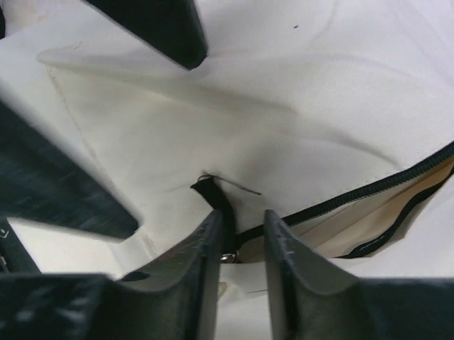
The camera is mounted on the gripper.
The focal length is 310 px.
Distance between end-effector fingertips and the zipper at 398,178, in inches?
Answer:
Measured from the fingertips, the zipper at 398,178 is 2.8 inches away.
